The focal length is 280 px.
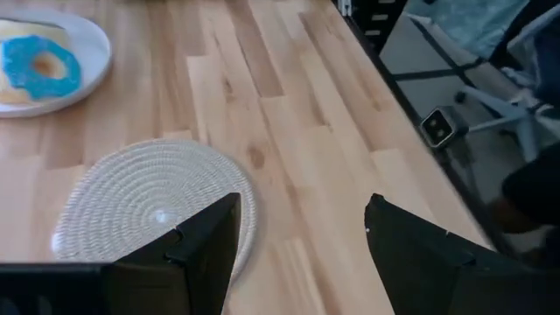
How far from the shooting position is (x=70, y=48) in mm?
389

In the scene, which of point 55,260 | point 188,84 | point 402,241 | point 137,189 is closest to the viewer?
point 402,241

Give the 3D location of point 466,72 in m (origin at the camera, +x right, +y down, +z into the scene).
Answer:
(1.420, -0.680, 2.161)

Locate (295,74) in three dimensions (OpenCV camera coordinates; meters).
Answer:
(0.021, -0.138, 0.458)

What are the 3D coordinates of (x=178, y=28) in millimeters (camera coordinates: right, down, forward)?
(-172, -219, 467)

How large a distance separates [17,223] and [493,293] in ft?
1.210

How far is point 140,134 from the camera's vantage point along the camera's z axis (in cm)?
34.7

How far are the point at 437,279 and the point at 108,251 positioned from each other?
11.43 inches

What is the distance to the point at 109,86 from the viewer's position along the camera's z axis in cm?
37.8

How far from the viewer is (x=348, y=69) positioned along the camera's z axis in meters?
0.490

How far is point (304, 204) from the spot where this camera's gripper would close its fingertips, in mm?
229

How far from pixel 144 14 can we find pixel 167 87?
0.573 ft

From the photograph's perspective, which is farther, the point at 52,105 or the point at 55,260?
the point at 52,105

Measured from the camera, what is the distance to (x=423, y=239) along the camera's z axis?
70 mm

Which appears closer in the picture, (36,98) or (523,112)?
(36,98)

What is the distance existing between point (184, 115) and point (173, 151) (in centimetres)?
6.1

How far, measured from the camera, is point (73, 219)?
0.276m

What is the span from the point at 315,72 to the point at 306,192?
22.4 cm

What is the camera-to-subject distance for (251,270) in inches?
11.24

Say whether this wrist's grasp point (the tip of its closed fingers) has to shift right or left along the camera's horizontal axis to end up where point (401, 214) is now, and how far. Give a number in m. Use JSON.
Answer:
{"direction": "right", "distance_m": 0.026}

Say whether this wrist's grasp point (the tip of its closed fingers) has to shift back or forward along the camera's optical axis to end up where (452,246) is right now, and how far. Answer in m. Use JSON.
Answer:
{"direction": "back", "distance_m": 0.043}

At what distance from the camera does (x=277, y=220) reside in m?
0.320

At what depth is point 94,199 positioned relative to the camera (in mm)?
290

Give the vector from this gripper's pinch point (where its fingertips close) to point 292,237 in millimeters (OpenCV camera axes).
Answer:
(1, 66, 203)

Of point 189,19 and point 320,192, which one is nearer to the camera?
point 320,192

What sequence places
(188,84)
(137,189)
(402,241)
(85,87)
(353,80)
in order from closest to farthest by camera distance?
(402,241)
(137,189)
(85,87)
(188,84)
(353,80)

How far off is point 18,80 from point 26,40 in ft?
0.150
